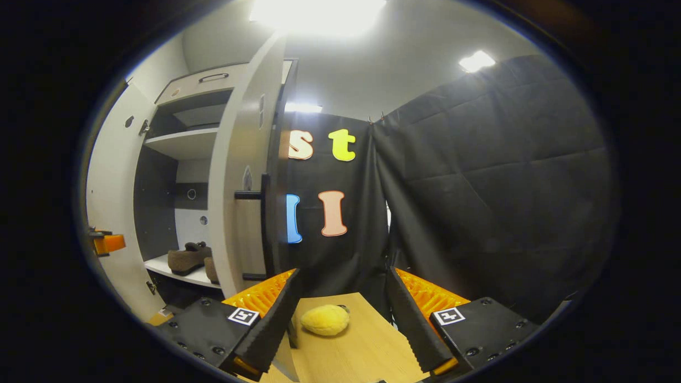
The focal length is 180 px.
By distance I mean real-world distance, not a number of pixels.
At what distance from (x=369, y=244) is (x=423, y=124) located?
0.93 m

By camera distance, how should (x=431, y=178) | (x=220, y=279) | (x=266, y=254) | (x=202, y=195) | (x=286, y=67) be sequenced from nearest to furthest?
1. (x=220, y=279)
2. (x=266, y=254)
3. (x=286, y=67)
4. (x=202, y=195)
5. (x=431, y=178)

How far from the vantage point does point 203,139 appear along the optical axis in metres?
0.40

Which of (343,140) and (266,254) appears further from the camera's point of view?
(343,140)

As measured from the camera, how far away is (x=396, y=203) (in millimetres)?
1047

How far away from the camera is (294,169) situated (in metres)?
1.13

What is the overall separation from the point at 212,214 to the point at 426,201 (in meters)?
0.89

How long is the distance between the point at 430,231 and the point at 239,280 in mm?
892

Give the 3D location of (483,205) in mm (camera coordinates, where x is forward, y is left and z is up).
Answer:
(531, -561, -58)

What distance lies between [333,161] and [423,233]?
0.79 m

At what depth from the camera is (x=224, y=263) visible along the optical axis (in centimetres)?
11.7

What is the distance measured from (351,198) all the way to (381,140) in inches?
20.83

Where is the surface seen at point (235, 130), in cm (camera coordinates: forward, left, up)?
(14.0, 10.1, 6.7)

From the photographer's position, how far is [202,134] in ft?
1.22

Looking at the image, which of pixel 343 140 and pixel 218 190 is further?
pixel 343 140

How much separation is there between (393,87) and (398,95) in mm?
119

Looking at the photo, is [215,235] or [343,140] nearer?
[215,235]

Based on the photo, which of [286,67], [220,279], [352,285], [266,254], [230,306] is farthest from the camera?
[352,285]

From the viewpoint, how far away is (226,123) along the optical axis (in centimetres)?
12.8

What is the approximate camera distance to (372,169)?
4.162 ft

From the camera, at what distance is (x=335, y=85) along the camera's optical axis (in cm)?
134.9

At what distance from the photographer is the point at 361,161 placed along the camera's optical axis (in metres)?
1.29

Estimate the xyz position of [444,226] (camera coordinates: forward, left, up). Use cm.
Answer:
(71.3, -48.6, -18.2)
